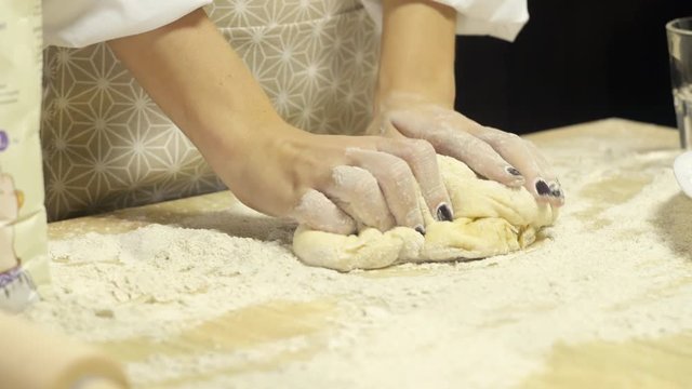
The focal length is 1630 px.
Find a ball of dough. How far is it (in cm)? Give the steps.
Pixel: (442, 240)
Opposite edges: (300, 257), (548, 205)
Span in the image = √((548 − 300)² + (257 − 205)²) = 253 px
True span ≈ 18.5 cm
Depth = focal length × true span ÷ span in the image = 1630 × 18.5 ÷ 253 = 119.2 cm
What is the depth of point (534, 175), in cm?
122.6
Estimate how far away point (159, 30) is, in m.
1.226
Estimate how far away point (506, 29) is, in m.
1.478
